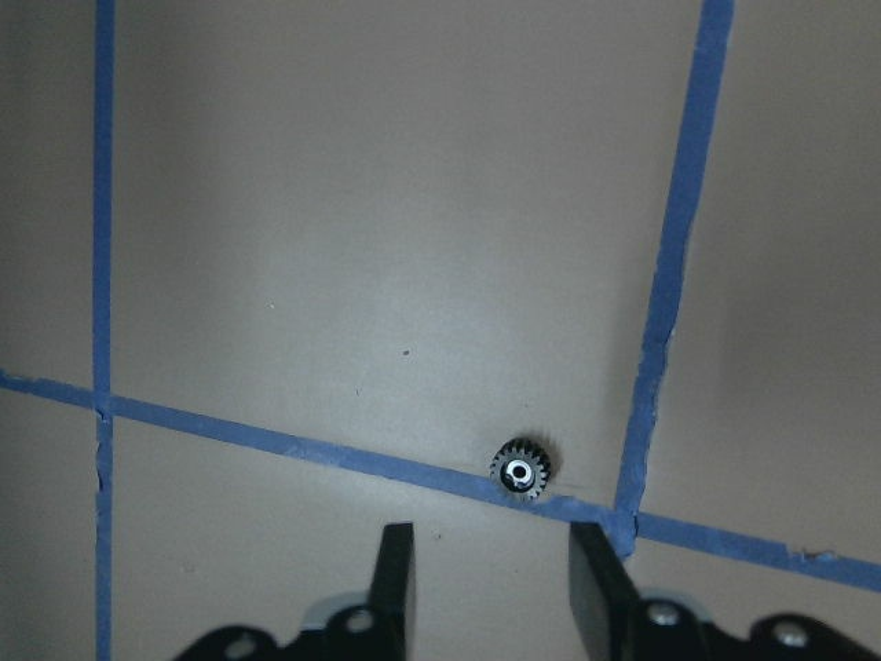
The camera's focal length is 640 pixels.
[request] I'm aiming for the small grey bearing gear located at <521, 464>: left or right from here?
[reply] right
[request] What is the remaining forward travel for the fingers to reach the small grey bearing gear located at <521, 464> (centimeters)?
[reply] 8
